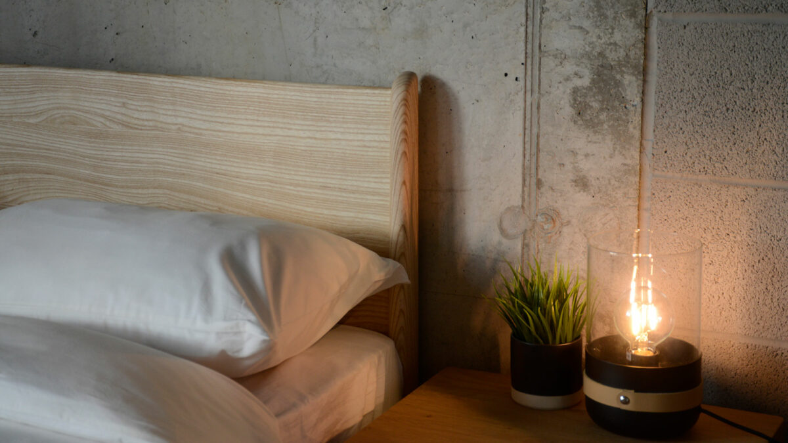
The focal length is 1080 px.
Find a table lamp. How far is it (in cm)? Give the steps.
Position in the image: (643, 333)
Edges: (643, 231), (646, 438)
Size in the image = sqrt((646 - 643)**2 + (438 - 231)**2) = 207 px
True size ~ 24.8 cm
Depth = focal length * true size / size in the image = 1080 * 24.8 / 207 = 129.4 cm
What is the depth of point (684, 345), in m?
1.292
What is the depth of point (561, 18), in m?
1.381
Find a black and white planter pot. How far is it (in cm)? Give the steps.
Position in the image: (547, 373)
Edges: (511, 369), (582, 379)
Size in the image = sqrt((582 - 511)**2 + (379 - 369)**2) = 72 px
True size ~ 8.9 cm
Depth = focal length * true size / size in the image = 1080 * 8.9 / 72 = 133.5 cm
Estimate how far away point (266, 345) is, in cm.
123.5
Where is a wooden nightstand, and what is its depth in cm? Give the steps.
Position in the image: (512, 421)
Edges: (361, 430), (777, 430)
Size in the image = 777 - 361 = 416 px
True size ~ 50.6 cm
Depth = focal length * true size / size in the image = 1080 * 50.6 / 416 = 131.4 cm
